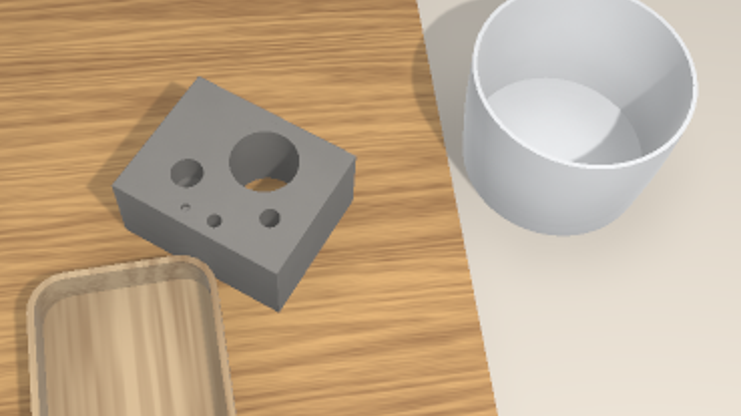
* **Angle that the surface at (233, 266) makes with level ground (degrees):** 90
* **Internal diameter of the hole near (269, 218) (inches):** 0.4
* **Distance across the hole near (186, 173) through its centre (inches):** 0.7
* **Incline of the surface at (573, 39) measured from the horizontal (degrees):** 86
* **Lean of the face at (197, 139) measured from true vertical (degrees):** 90
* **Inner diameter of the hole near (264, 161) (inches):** 1.4
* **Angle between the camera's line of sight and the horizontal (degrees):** 61
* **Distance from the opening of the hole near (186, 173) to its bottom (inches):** 0.7
